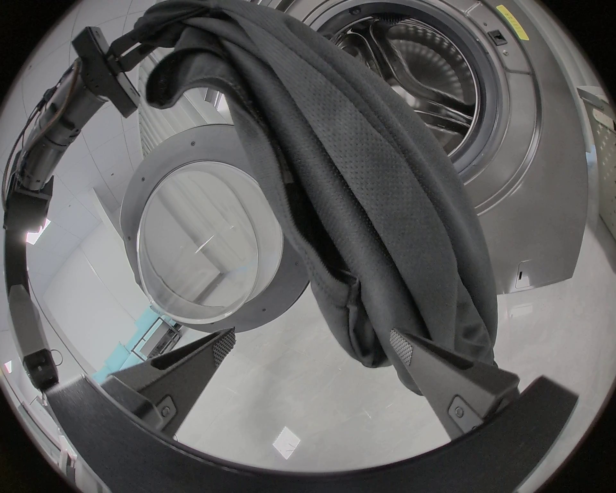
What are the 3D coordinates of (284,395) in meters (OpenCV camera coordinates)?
(-0.077, 0.474, 0.414)

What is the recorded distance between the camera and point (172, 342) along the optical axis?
1.809 meters

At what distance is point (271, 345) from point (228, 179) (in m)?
0.683

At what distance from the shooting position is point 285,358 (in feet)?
1.825

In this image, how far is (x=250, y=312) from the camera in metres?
0.341

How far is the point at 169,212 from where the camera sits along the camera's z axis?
24.9 cm

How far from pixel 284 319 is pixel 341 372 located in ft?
1.418

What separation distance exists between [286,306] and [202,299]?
0.188 meters

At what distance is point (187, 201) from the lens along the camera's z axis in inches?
9.81

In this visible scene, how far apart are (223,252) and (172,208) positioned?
0.421 ft

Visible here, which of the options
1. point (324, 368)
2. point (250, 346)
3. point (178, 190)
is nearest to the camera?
point (178, 190)

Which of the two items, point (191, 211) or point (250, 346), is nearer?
point (191, 211)

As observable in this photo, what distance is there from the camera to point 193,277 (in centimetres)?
30.0

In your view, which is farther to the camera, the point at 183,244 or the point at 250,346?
the point at 250,346

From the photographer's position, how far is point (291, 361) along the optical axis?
524mm

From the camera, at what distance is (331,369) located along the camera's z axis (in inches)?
16.19

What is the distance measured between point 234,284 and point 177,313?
127mm

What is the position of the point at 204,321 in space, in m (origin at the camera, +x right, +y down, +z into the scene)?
(-0.176, 0.127, 0.239)

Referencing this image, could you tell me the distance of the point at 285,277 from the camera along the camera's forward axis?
34.2cm

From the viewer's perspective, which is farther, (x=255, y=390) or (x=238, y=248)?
(x=255, y=390)

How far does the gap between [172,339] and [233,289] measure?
8.967ft

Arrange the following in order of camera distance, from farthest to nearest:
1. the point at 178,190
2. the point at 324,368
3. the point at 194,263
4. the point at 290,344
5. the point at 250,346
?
1. the point at 250,346
2. the point at 290,344
3. the point at 324,368
4. the point at 194,263
5. the point at 178,190

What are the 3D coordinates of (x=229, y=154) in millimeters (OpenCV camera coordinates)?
(-146, -169, 265)
